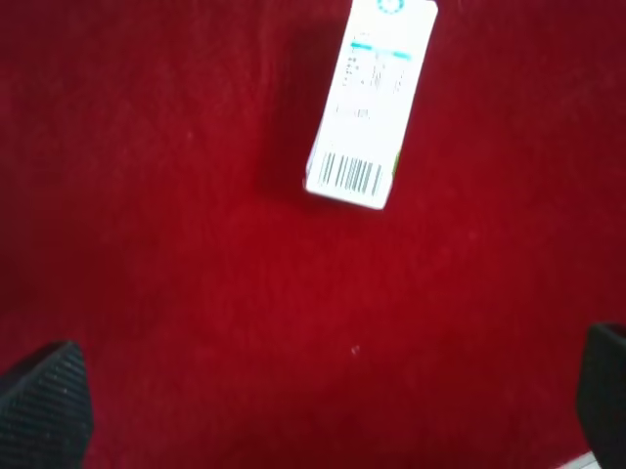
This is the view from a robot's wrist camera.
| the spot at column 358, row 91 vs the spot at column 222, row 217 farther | The spot at column 222, row 217 |
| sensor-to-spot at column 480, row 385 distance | 14.3 in |
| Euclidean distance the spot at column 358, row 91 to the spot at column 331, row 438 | 8.4 in |
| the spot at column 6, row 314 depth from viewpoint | 15.3 in |
